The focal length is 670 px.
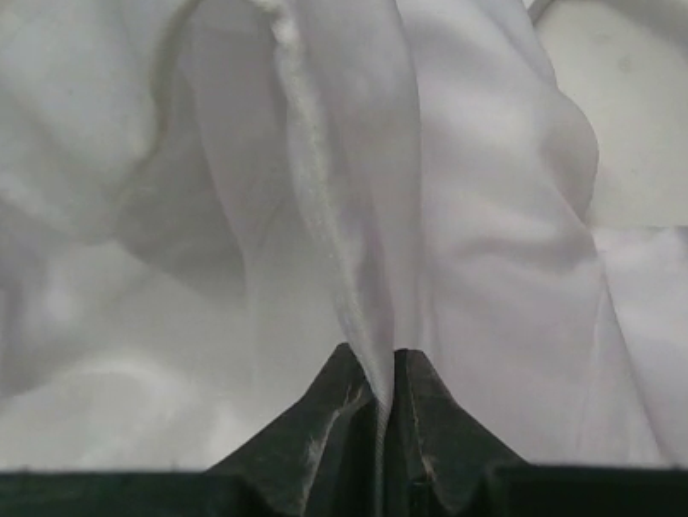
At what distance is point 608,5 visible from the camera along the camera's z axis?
0.30 metres

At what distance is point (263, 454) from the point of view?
0.09 m

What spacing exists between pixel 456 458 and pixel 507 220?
5.36 inches

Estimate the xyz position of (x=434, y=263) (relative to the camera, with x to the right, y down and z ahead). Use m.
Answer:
(0.028, 0.002, 0.206)

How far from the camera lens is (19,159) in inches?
6.53

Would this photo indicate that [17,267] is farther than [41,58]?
Yes

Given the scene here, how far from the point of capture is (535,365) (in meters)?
0.19

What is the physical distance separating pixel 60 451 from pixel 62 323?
0.123ft

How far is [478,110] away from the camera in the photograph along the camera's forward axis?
21.3 cm

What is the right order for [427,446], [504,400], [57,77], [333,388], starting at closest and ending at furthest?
[427,446]
[333,388]
[57,77]
[504,400]

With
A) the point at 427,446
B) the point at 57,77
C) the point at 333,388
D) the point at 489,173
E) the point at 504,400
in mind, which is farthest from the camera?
the point at 489,173

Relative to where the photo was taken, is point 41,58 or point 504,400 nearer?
point 41,58

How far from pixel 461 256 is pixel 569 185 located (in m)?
0.05

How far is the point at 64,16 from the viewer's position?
5.34 inches

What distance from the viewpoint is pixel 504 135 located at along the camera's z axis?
211 mm

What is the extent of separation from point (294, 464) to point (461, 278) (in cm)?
13.1

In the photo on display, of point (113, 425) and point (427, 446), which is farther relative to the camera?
point (113, 425)

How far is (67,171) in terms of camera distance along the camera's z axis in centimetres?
16.4

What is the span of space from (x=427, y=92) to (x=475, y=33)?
0.084ft

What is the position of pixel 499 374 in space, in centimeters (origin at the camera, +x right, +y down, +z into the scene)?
(4.6, 3.4, 19.3)

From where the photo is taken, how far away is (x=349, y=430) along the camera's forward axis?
0.09m

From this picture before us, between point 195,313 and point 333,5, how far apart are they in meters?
0.11

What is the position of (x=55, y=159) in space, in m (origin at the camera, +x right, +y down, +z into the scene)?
(-0.067, -0.023, 0.161)
